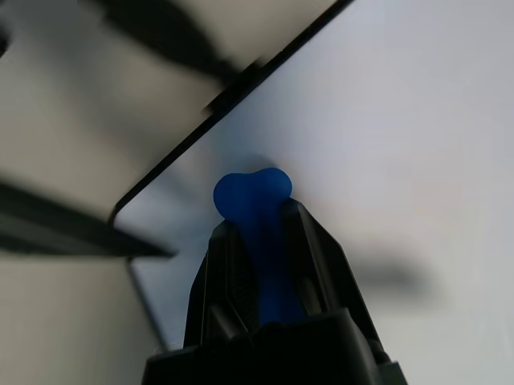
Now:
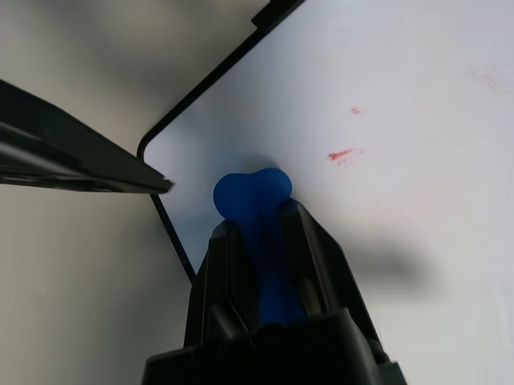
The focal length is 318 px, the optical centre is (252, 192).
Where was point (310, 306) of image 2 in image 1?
on the gripper
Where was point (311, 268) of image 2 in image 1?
on the gripper
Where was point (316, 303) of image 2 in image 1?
on the gripper
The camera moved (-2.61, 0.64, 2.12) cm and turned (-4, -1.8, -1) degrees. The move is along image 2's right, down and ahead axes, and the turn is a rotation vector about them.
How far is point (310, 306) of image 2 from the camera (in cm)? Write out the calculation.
Match in image 1: it moves with the camera, so can't triangulate
Depth by eye ≈ 8.3 cm
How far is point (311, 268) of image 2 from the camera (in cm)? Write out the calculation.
Match in image 1: it moves with the camera, so can't triangulate
Depth by eye ≈ 8.9 cm
